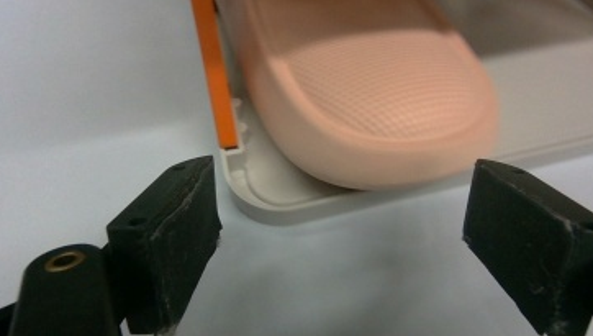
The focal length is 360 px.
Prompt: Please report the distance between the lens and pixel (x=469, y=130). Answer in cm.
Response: Around 11.7 centimetres.

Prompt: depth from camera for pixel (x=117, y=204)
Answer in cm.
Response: Around 13.7 centimetres.

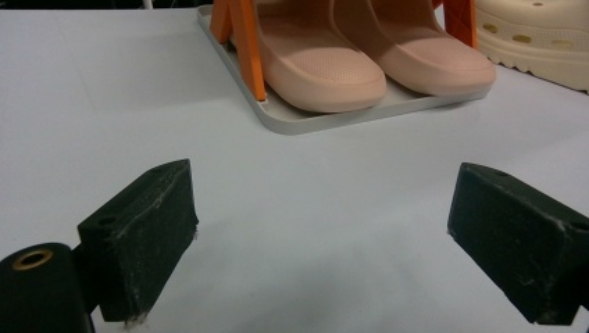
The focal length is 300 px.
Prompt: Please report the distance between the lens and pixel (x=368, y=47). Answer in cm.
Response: Around 28.7 centimetres.

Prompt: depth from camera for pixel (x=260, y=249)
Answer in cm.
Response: Around 15.1 centimetres.

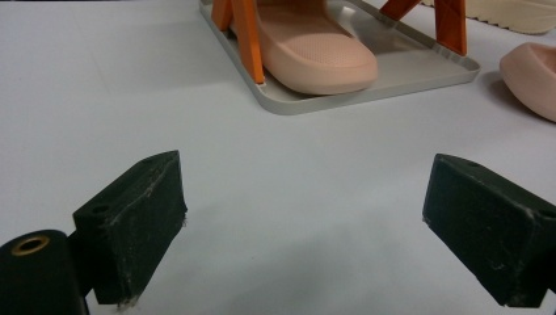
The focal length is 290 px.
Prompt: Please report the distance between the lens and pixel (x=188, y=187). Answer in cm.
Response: Around 16.6 centimetres.

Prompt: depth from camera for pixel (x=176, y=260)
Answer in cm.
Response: Around 13.5 centimetres.

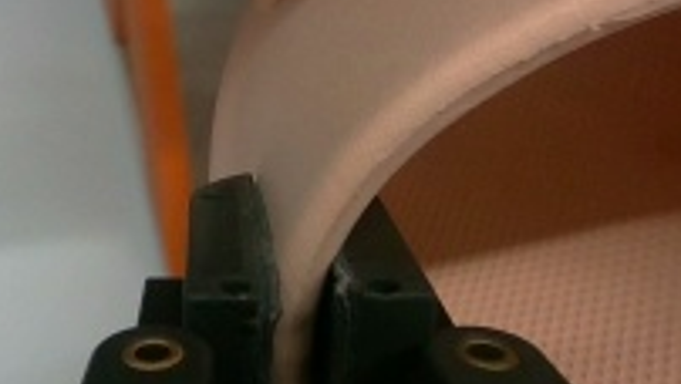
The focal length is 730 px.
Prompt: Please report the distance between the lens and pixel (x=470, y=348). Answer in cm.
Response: Around 7.6 centimetres.

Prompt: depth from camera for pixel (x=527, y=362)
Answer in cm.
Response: Around 7.4 centimetres.

